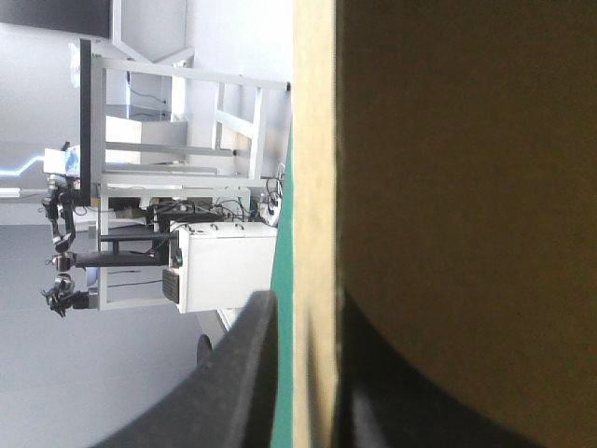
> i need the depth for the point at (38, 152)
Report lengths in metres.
4.021 m
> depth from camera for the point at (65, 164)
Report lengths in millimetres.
2334 mm
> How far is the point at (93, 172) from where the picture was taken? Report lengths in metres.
2.255 m
